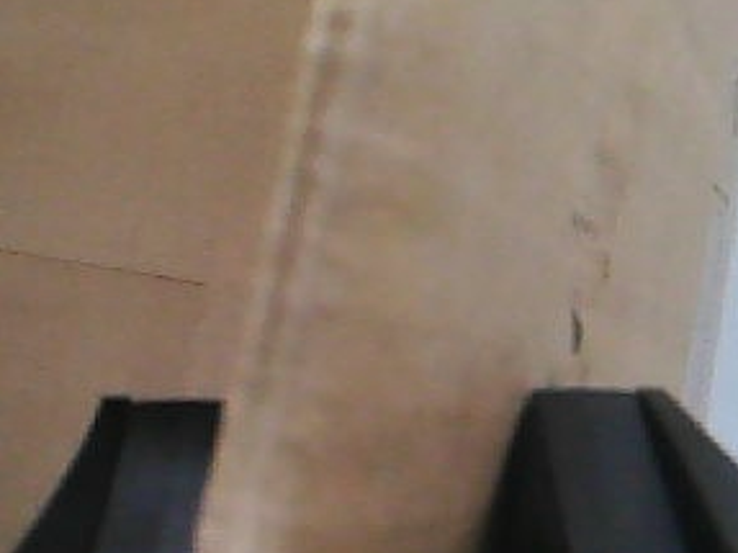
Operator: How far is pixel (x=137, y=19) from where the picture was taken?
Robot: Approx. 36.8 centimetres.
Operator: Which of pixel (x=81, y=217) and pixel (x=618, y=291) is at the front, depth-wise?
Robot: Pixel (x=618, y=291).
Operator: Estimate the distance from the camera to pixel (x=111, y=201).
Robot: Approx. 36.6 centimetres.
Operator: What distance separates pixel (x=117, y=538) from the camera?
Robot: Approx. 8.8 centimetres.
Operator: Pixel (x=93, y=531) — depth?
Robot: Approx. 9.0 centimetres.
Operator: Pixel (x=433, y=129) — depth?
Robot: Approx. 8.7 centimetres.
